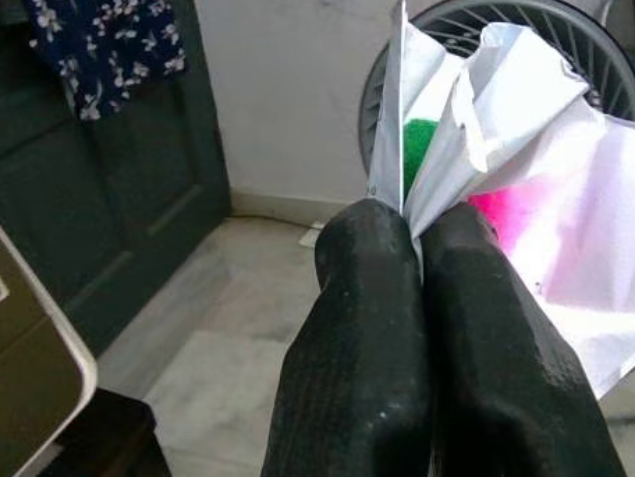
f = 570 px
Measure the straight-line distance from the surface at <486, 112> to the surface at <359, 321>. Answer: 2.1 inches.
the depth at the surface at <503, 129>? Answer: 3.8 inches.
Tell me how far into the scene the surface at <535, 101> sits, measured from the camera. Answer: 3.8 inches.
distance camera the surface at <486, 112> Answer: 3.8 inches.
The surface at <167, 0> — depth? Answer: 45.0 inches.
What's the depth to the surface at <128, 414>? Answer: 23.5 inches.
Which is farther out, the surface at <359, 321> or the surface at <167, 388>? Answer: The surface at <167, 388>.
